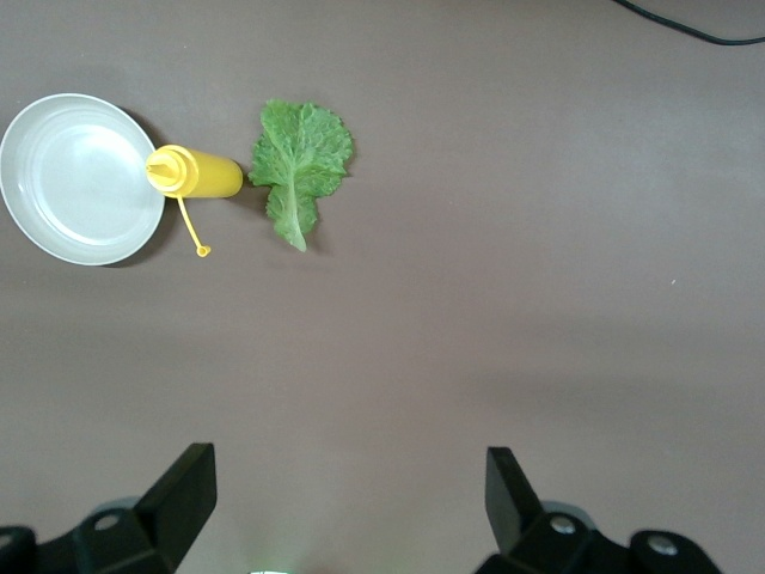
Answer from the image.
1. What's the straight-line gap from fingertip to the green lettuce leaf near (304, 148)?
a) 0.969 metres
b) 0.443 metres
b) 0.443 metres
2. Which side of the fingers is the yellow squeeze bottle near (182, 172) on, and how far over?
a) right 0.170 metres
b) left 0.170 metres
b) left 0.170 metres
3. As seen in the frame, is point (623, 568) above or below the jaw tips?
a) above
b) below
b) below
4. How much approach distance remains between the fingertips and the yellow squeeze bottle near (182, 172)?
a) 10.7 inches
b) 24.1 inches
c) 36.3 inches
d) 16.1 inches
a) 10.7 inches
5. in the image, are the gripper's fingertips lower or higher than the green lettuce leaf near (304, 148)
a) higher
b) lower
b) lower
